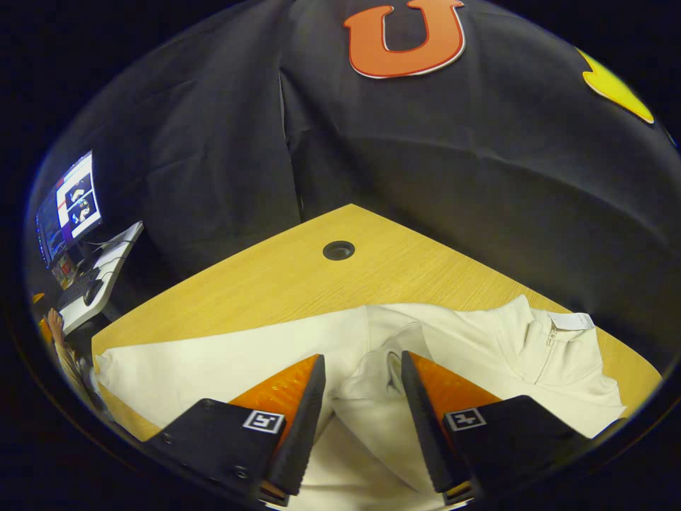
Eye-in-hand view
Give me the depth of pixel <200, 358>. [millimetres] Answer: I'd say 217 mm.
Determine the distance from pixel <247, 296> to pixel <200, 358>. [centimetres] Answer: Somewhere around 13.4 cm.
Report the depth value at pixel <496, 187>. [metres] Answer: Around 0.256 m.
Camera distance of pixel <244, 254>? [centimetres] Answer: The camera is 43.4 cm from pixel <244, 254>.
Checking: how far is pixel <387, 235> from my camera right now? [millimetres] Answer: That's 418 mm.
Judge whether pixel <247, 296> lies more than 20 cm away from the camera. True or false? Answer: true
